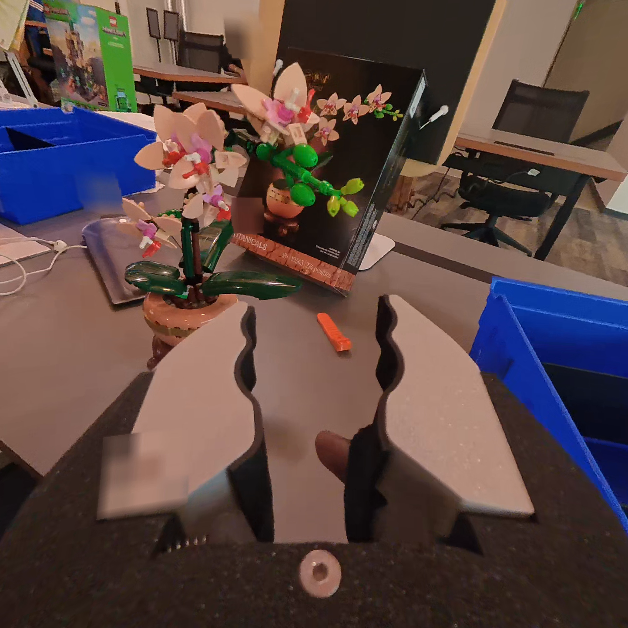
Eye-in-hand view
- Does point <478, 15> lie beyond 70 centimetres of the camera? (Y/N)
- N
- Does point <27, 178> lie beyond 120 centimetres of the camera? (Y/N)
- N
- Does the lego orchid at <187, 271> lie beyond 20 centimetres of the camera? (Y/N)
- Y
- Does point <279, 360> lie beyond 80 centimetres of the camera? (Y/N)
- N
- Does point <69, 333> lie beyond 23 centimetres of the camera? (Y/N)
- Y
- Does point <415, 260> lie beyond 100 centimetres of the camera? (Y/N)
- N
